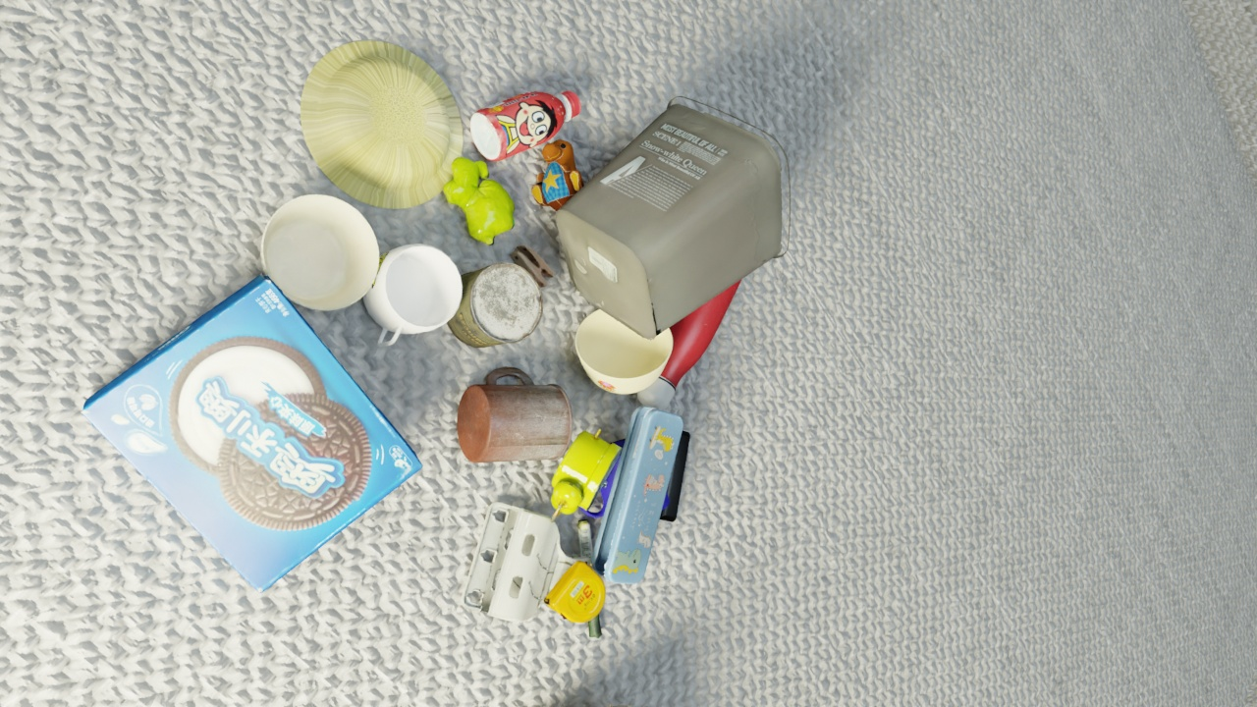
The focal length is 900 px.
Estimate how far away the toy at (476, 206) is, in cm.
103.8
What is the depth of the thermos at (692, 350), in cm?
118.6
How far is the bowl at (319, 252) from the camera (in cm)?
91.0
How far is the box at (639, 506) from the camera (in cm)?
105.5
